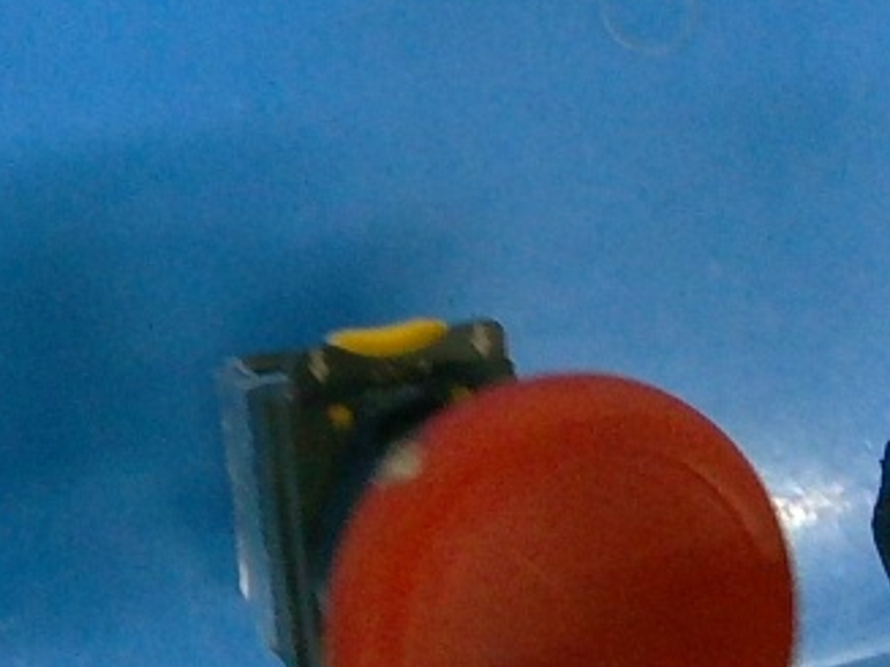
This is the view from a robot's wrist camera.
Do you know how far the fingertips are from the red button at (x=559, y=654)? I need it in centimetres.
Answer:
Approx. 2.4cm
